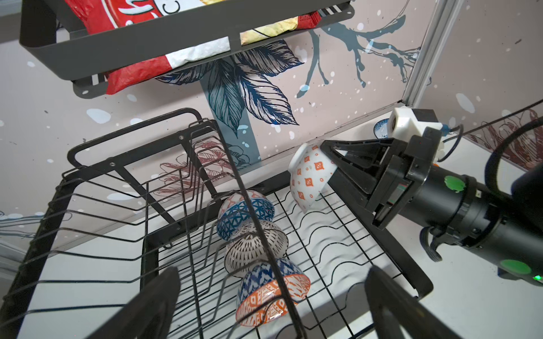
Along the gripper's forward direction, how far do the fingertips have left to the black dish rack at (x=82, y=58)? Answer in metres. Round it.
0.15
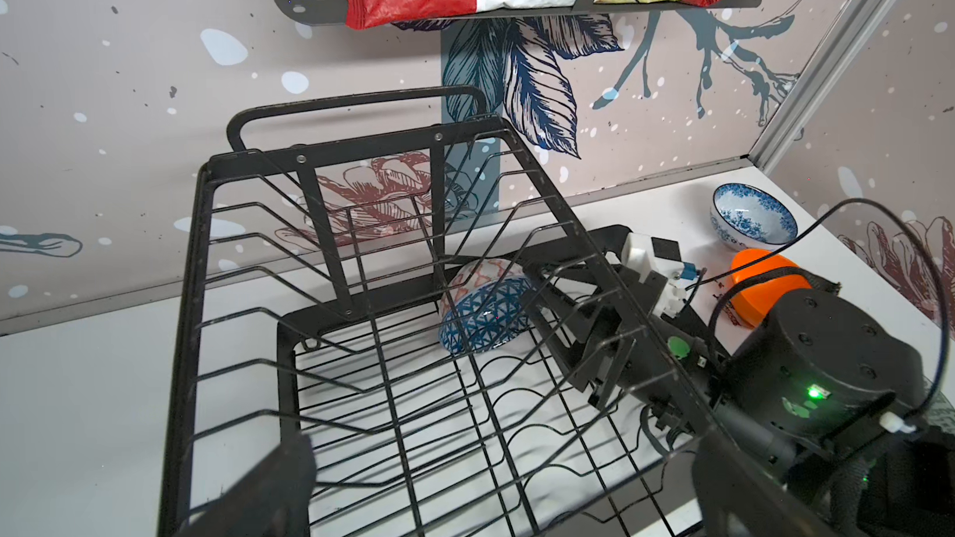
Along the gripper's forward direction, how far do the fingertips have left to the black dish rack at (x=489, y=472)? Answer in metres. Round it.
0.16
